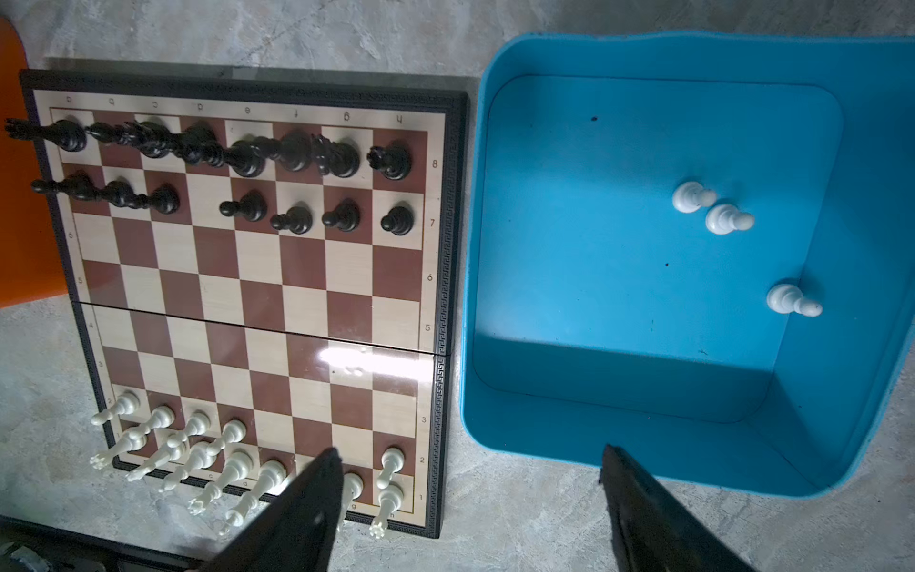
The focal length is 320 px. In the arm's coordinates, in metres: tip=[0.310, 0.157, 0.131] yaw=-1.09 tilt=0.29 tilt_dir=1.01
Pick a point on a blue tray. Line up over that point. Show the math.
Blue tray: pixel (618, 297)
Going straight down, the gripper lands at: (494, 321)
Offset right in the image ≈ 0.076 m
Offset up in the image ≈ 0.018 m
Image right, in the arm's axes = (cos(yaw), sin(yaw)) = (cos(-1.09), sin(-1.09)) = (0.462, -0.887)
Image up, in the arm's axes = (-sin(yaw), cos(yaw)) = (0.887, 0.462)
Move = offset right × image right + offset up × image up = 0.076 × (0.462, -0.887) + 0.018 × (0.887, 0.462) = (0.051, -0.059) m
New position = tip + move = (0.310, 0.157) + (0.051, -0.059) = (0.361, 0.098) m
Length of the move = √(0.051² + (-0.059)²) = 0.078 m
Lined up before moving (within 0.02 m)? 0.078 ≥ 0.02, so no
